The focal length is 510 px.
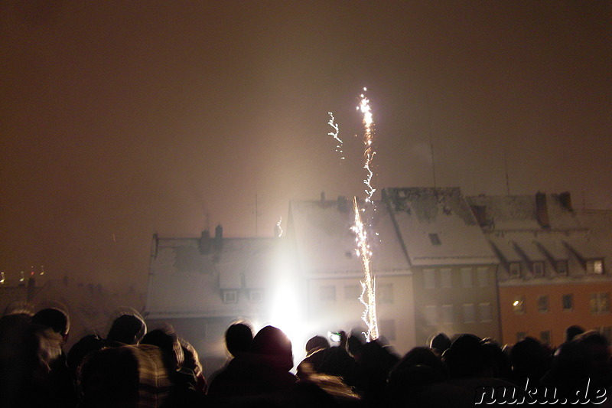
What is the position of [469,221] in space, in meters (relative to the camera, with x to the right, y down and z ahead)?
(11.23, 1.21, 35.19)

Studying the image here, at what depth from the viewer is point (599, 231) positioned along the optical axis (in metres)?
36.7

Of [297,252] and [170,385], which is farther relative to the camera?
[297,252]

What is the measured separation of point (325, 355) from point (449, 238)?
98.1ft

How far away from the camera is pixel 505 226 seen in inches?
1420

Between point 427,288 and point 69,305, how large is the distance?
26539mm

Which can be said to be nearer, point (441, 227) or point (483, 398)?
point (483, 398)

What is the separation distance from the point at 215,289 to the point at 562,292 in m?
22.3

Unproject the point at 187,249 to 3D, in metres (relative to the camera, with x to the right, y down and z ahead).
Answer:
(-7.90, 3.02, 34.22)

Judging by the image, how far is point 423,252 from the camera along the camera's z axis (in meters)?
32.9

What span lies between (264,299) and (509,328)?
1555cm

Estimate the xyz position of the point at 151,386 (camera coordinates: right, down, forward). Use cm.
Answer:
(-74, 87, 246)

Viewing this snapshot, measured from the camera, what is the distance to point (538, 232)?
118 ft

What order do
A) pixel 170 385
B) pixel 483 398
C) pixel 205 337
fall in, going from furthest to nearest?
pixel 205 337
pixel 483 398
pixel 170 385

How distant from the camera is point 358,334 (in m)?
7.45

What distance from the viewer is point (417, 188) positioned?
120 feet

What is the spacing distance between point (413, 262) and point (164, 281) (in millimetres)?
15748

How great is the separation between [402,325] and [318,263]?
631cm

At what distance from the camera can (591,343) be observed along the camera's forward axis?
4.57 meters

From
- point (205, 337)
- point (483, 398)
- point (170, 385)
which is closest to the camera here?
point (170, 385)

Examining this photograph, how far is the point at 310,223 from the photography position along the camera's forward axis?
33.8m

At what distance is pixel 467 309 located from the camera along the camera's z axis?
1267 inches

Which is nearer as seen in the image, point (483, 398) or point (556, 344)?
point (483, 398)
